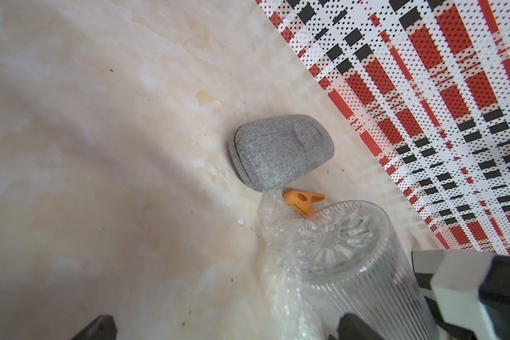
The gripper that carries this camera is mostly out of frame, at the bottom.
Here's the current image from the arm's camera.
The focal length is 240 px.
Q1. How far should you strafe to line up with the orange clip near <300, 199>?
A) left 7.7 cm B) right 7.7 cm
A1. B)

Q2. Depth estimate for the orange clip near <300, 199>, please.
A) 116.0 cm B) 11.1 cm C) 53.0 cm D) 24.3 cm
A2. D)

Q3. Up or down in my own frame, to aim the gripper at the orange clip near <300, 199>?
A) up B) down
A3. B)

